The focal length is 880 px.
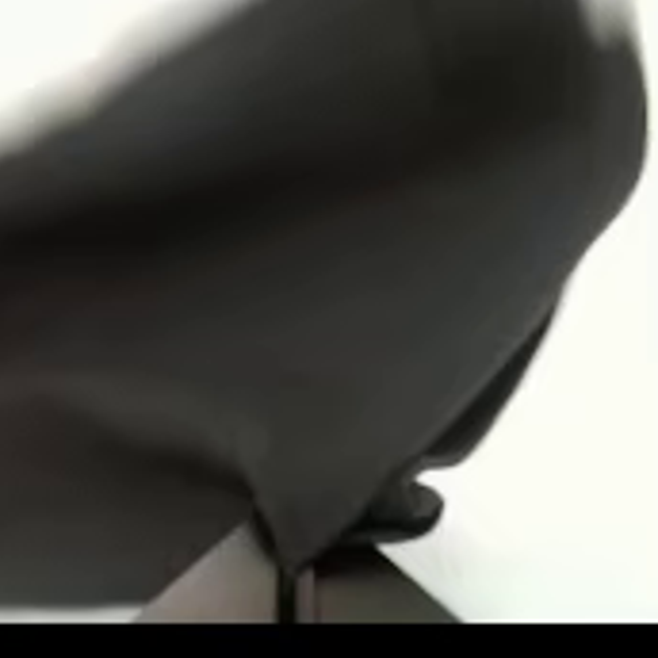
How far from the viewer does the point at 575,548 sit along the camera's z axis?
1.248 ft

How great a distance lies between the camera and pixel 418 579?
415 mm

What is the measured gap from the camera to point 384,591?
14.1cm

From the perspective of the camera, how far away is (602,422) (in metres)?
0.369

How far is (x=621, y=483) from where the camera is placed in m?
0.369

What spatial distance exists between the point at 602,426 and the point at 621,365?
27mm

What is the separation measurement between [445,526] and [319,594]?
0.269 metres

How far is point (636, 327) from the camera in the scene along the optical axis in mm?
359

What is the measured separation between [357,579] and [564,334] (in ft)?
0.813

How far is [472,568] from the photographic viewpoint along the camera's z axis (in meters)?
0.403

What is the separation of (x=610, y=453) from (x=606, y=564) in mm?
48

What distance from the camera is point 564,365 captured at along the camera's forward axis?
14.74 inches

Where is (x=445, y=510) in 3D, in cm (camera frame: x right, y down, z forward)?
(5.4, 8.4, 40.5)

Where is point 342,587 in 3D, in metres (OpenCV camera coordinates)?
(0.002, 0.043, 0.145)

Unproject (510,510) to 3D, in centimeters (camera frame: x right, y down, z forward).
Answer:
(8.1, 8.1, 39.2)

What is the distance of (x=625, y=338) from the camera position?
14.24 inches
